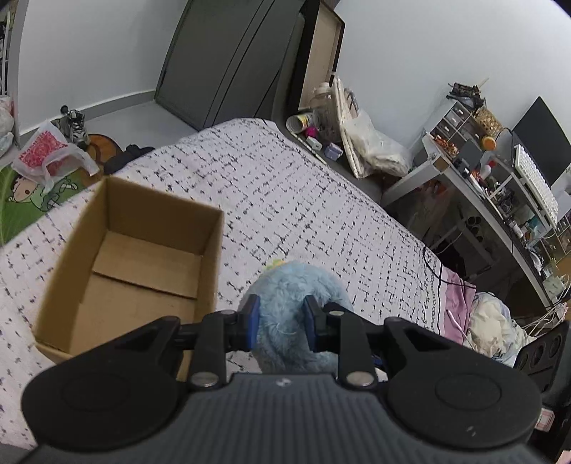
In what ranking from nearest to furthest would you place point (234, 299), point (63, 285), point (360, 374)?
point (360, 374), point (63, 285), point (234, 299)

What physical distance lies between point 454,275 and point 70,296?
886 millimetres

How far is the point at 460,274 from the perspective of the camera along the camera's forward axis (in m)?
1.06

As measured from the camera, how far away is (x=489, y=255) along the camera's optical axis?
35.44 inches

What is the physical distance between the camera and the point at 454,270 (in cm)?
104.0

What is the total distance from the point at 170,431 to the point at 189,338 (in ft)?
0.16

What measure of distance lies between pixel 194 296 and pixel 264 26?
1.25m

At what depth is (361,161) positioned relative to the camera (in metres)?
0.86

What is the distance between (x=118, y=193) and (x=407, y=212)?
3.357 ft

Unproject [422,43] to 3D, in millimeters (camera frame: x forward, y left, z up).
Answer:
(744, -567, 788)

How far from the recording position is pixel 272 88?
1.13 m

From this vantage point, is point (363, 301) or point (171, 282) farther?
point (363, 301)

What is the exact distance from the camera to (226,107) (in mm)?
1270

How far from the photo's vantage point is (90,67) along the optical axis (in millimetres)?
812

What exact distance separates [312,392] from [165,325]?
0.06m

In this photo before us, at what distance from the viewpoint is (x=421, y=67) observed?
81.0 centimetres

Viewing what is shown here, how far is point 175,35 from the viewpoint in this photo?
1.11 m

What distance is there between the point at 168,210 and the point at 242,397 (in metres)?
0.28

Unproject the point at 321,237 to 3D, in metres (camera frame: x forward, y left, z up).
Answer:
(0.512, -0.075, 0.000)

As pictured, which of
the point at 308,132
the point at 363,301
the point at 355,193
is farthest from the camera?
the point at 308,132

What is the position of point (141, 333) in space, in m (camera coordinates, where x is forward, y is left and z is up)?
(0.078, 0.049, -0.033)

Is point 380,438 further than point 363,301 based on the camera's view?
No
